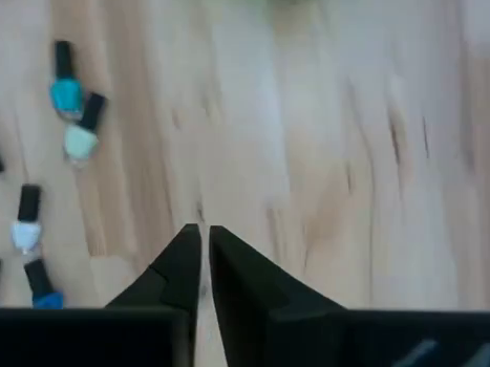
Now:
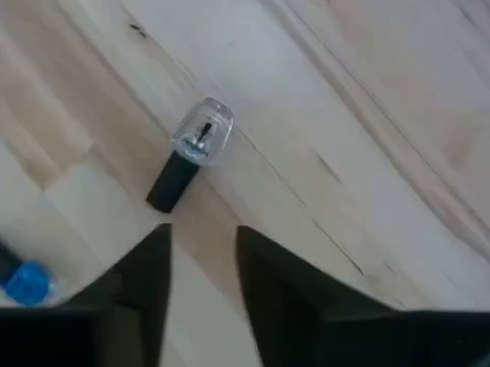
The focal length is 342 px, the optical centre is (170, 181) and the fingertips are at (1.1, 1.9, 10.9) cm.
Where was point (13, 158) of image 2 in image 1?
[82, 227]
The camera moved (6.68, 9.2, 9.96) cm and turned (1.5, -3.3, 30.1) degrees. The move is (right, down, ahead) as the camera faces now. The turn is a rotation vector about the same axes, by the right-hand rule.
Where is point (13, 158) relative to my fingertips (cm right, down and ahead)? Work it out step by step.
Same point in image 1: (82, 227)
Lens distortion: small
With the camera's turn undone = (82, 227) rotated by (-1.5, 3.3, -30.1) degrees = (138, 268)
Shift in x = 138 − 13 = 125 px
Pixels from centre = 138 − 170 = -32 px
Depth = (focal length × move right − pixels from centre × move ahead) / shift = (342 × 6.68 − (-32) × 9.96) / 125 = (2284.56 − (-318.72)) / 125 = 2603.28 / 125 = 20.8 cm
Right of the camera ≈ -9.7 cm
Down from the camera ≈ -1.4 cm
From the fingertips = (right, down, depth) − fingertips = (-9.7, -1.4, 20.8) − (1.1, 1.9, 10.9) = (-10.8, -3.3, 9.9) cm
Between the fingers? no
